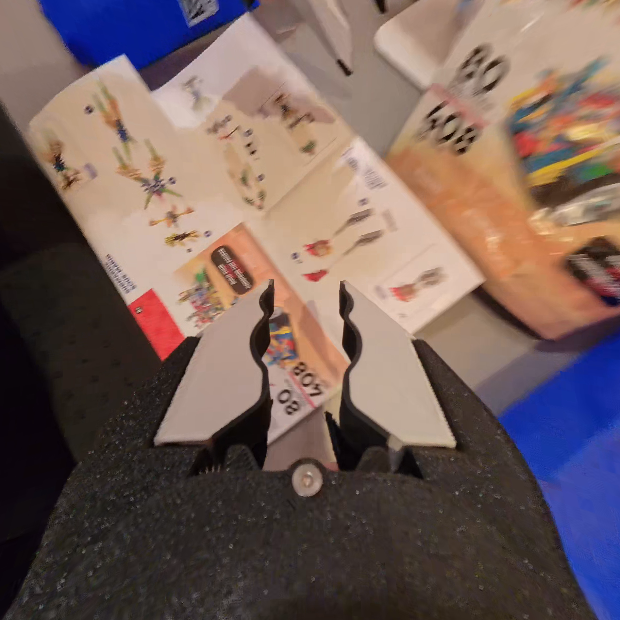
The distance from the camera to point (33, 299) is 9.9 in.
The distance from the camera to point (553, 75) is 6.9 in.
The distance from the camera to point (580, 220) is 7.7 in.
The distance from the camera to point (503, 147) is 7.9 in.
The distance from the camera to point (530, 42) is 6.9 in.
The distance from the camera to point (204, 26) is 12.9 in.
